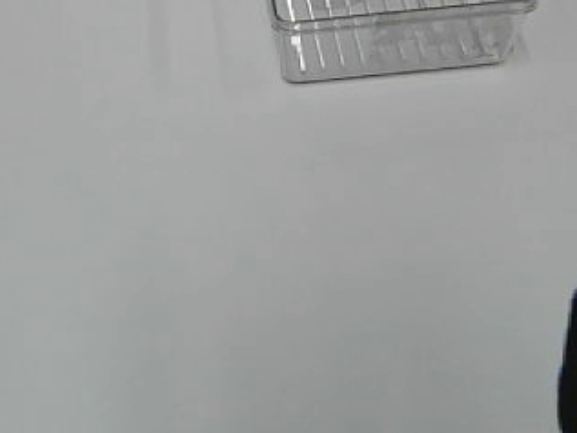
the spot at (84,39) range from camera (mm):
492
the spot at (35,184) range from camera (mm):
435
the spot at (6,308) range from camera (mm):
398
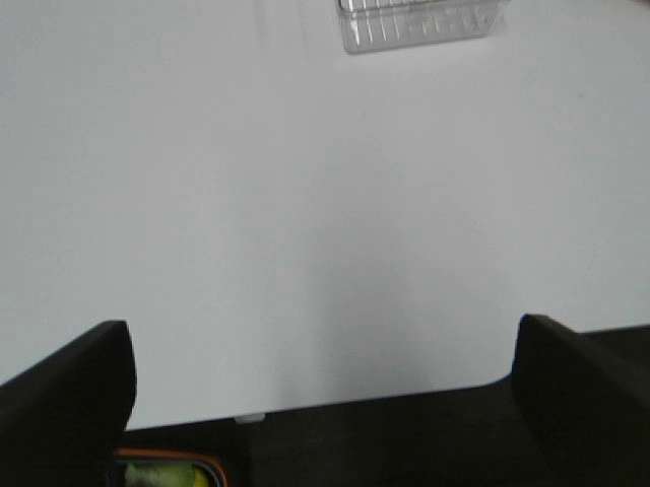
the spot at (565,365) range from camera (mm):
99
the spot at (641,431) range from camera (mm):
78
the spot at (523,257) range from camera (mm):
348
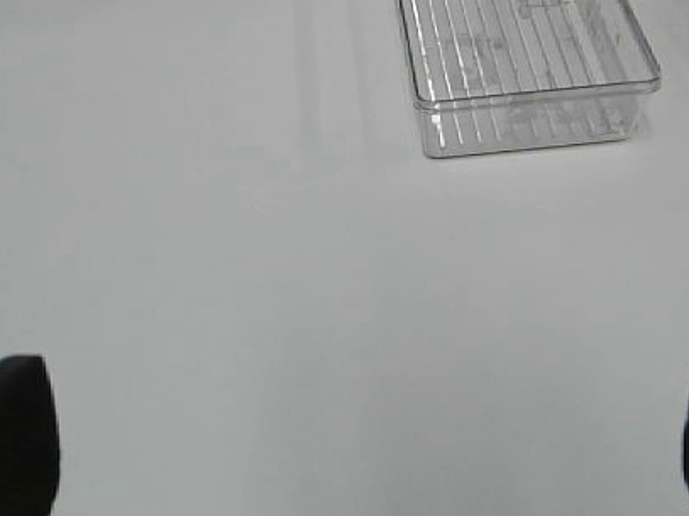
the spot at (478,340) range from camera (mm):
406
the spot at (183,281) range from camera (mm):
436
the spot at (463,161) range from camera (mm):
474
